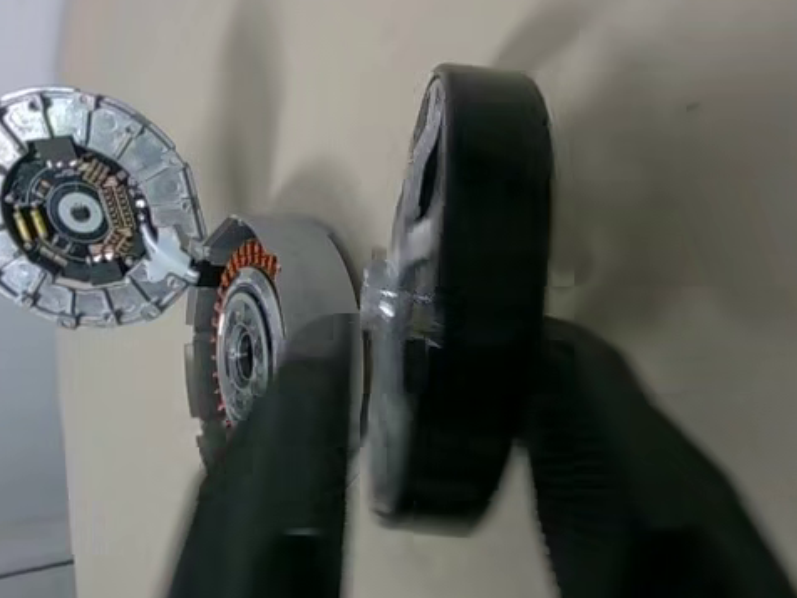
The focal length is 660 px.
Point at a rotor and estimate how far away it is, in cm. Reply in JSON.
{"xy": [469, 278], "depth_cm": 7.3}
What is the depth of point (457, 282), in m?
0.07
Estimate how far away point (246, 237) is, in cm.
22.7
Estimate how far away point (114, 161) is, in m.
0.23
